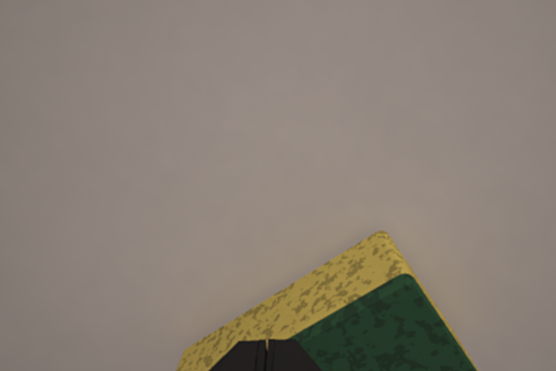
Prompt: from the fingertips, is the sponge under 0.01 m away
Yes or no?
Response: no

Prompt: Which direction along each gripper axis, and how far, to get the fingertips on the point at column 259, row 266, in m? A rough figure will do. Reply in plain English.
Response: Using the gripper's own axes, the move from the fingertips to the point at column 259, row 266 is 0.01 m left, 0.01 m up and 0.04 m forward.

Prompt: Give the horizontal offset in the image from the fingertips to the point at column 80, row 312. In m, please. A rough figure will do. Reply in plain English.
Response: To be in line with the point at column 80, row 312, the fingertips should slide 0.09 m left.

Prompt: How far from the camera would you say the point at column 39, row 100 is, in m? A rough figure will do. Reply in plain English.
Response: The distance between the lens and the point at column 39, row 100 is 0.13 m.

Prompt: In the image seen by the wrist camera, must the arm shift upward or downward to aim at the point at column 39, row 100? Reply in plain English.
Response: For the jaws to point directly at the point at column 39, row 100, the camera frame direction is up.

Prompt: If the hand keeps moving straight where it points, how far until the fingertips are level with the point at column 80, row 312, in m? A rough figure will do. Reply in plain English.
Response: The forward offset of the point at column 80, row 312 from the gripper's fingertips along the gripper's axis is 0.04 m.

